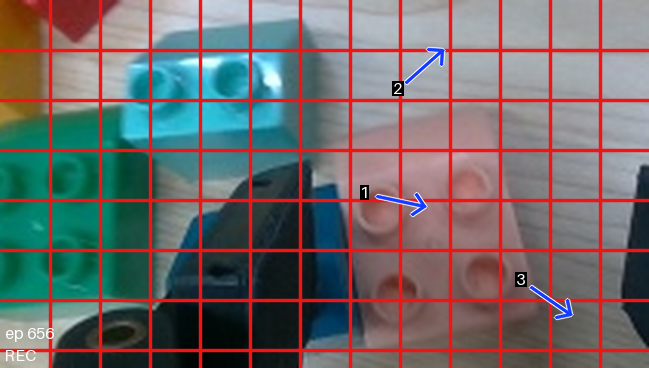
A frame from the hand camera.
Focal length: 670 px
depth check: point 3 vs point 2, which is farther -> Comparing how far point 3 and point 2 are from the camera, the farther is point 2.
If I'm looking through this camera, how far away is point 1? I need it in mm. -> Point 1 lies at roughly 124 mm from the camera.
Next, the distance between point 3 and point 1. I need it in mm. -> distance from point 3 to point 1 is roughly 39 mm
